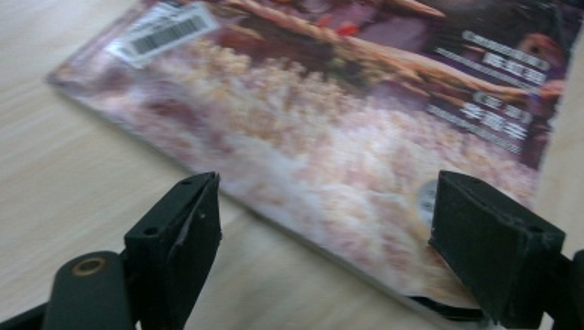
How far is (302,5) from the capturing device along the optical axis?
0.159 metres

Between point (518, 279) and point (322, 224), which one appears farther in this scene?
point (322, 224)

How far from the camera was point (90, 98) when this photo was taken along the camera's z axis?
0.141 metres

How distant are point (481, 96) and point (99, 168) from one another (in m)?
0.159

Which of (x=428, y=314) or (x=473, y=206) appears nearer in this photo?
(x=473, y=206)

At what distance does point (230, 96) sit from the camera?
0.468ft

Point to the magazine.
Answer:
[344,123]

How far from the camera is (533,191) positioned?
120 mm

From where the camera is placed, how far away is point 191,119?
13.8cm

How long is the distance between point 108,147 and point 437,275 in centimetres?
13.3

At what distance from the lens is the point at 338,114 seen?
136 mm

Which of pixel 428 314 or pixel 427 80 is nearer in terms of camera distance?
pixel 428 314

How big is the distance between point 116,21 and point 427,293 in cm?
18.1

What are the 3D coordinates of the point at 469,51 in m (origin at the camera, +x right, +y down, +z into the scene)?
(0.082, -0.052, 0.148)

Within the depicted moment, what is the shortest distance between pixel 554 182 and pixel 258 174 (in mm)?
115

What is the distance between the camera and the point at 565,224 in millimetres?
118

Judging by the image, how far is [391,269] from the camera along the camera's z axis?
113 mm

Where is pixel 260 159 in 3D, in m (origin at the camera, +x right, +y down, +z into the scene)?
(-0.012, -0.002, 0.130)
